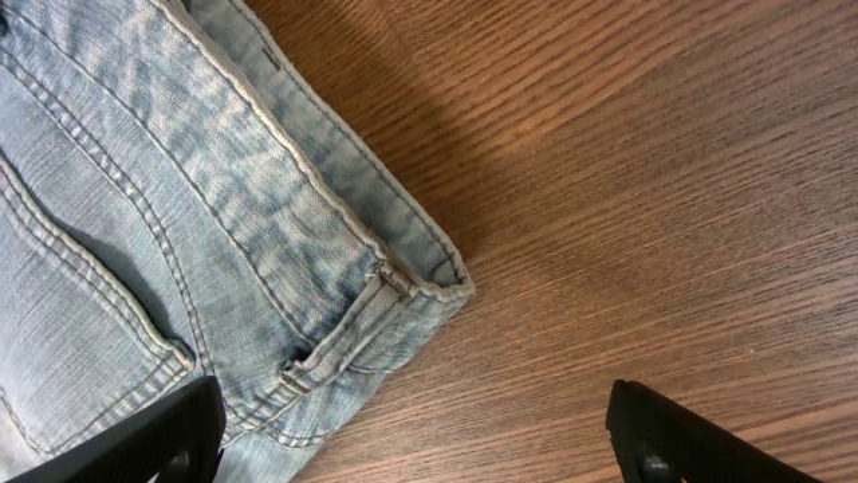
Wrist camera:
end effector tip to the denim at <224, 250> distance: 9.1 centimetres
jaw tip to the pocket at <90, 364> distance: 15.8 centimetres
